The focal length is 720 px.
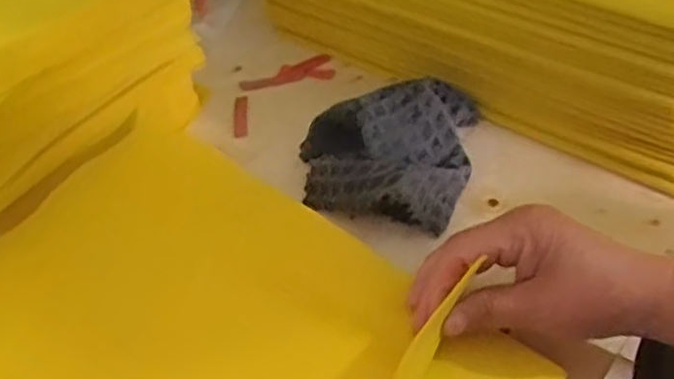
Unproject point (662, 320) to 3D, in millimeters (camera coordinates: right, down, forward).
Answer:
(159, 64, 345)

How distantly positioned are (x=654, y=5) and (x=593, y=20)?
0.034 m

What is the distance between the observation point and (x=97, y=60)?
48.3 cm

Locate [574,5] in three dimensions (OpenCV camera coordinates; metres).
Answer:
(0.139, -0.108, 0.419)

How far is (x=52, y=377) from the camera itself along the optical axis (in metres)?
0.378

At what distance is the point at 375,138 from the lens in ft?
1.600

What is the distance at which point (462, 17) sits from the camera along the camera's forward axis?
0.479m

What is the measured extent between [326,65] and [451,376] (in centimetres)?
32.3

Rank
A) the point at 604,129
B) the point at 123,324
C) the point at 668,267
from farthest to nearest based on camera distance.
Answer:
the point at 604,129 → the point at 123,324 → the point at 668,267

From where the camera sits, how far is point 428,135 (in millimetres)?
490

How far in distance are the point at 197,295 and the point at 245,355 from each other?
0.157 ft

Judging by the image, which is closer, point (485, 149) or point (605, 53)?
point (605, 53)

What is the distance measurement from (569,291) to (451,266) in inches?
2.32

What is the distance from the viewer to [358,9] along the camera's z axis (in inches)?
21.43

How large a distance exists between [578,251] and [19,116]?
34.4 centimetres

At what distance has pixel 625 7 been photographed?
402mm

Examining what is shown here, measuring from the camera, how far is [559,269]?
35.3 centimetres

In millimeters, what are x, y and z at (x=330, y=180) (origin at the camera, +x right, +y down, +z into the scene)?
(-5, -6, 486)

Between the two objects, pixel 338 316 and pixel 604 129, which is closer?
pixel 338 316

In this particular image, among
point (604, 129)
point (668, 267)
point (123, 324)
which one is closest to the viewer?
point (668, 267)

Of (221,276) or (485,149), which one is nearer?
(221,276)

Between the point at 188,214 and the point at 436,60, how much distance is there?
0.222 m

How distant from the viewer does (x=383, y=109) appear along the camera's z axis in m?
0.499
